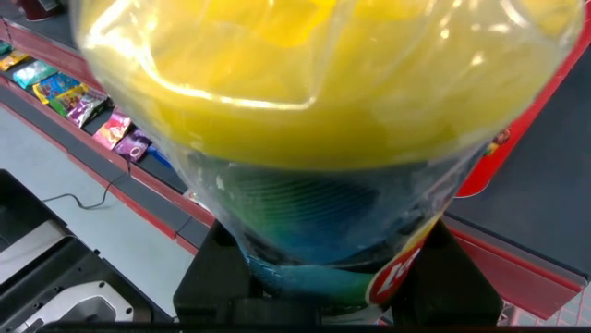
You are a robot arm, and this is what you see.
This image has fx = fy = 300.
Seen from the camera, the surface at [96, 197] lies at a depth of 1.42 m.
Seen from the camera, the surface at [162, 234] lies at a depth of 1.26 m.
Seen from the camera, the surface at [519, 165] lies at a depth of 0.24 m.
